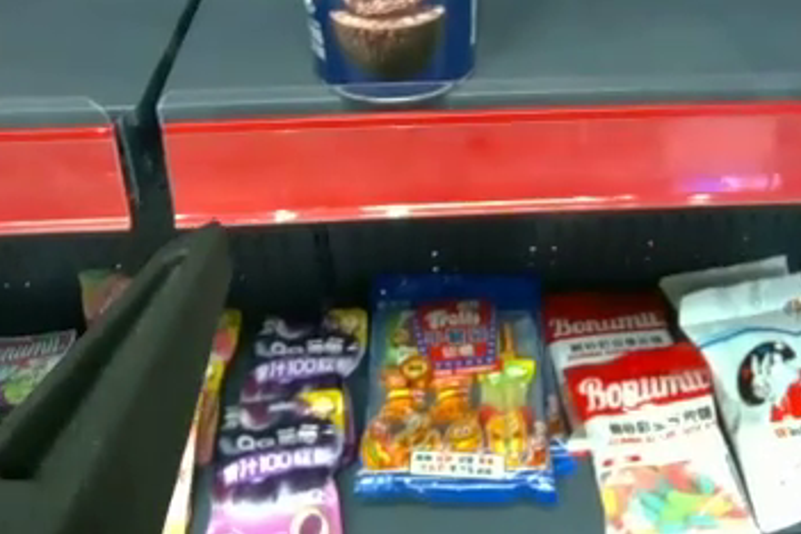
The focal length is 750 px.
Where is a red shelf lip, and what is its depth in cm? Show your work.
Position in the image: (425, 163)
Opposite edges: (680, 106), (684, 207)
Size in the image = sqrt((684 - 680)^2 + (207 - 106)^2) = 101 px
Real size ≈ 4.0 cm
Depth = focal length * real size / size in the image = 750 * 4.0 / 101 = 29.7 cm
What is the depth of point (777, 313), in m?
0.682
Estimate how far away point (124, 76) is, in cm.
30.8
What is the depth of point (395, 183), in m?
0.292
